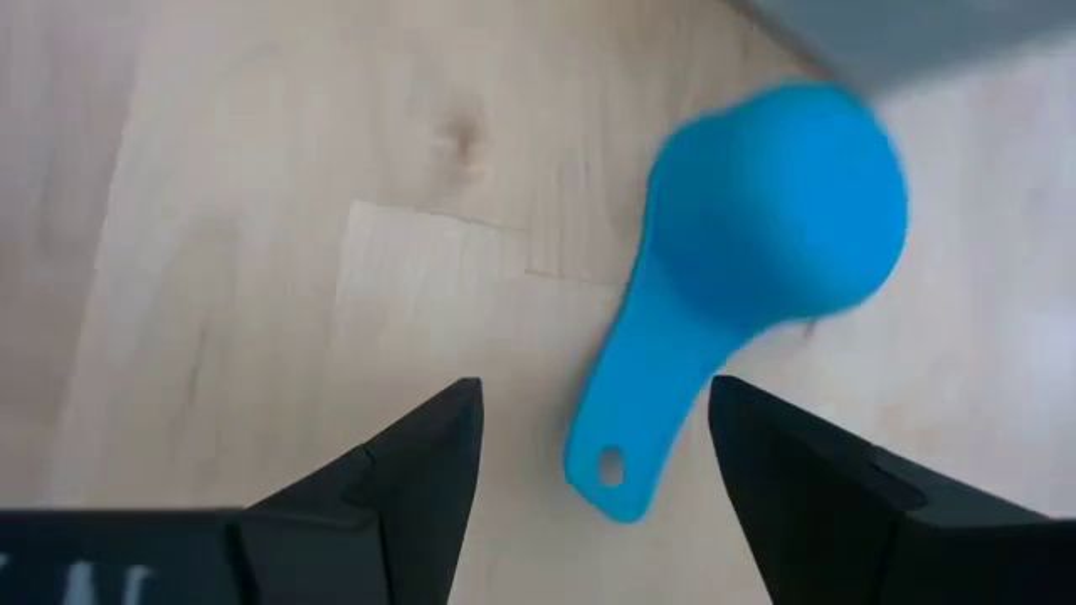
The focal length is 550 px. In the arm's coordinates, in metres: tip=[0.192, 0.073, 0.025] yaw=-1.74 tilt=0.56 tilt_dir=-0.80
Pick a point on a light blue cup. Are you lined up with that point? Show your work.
Light blue cup: pixel (775, 226)
Where the gripper would land: (535, 387)
Offset right in the image ≈ 0.050 m
Offset up in the image ≈ 0.040 m
Image right, in the arm's axes = (cos(yaw), sin(yaw)) = (cos(-1.74), sin(-1.74)) = (-0.168, -0.986)
Image up, in the arm's axes = (-sin(yaw), cos(yaw)) = (0.986, -0.168)
Move = offset right × image right + offset up × image up = 0.050 × (-0.168, -0.986) + 0.040 × (0.986, -0.168) = (0.031, -0.056) m
Target = tip + move = (0.192, 0.073) + (0.031, -0.056) = (0.223, 0.017) m
Distance to move = √(0.031² + (-0.056)²) = 0.064 m
Lined up (within 0.02 m)? 0.064 ≥ 0.02, so no
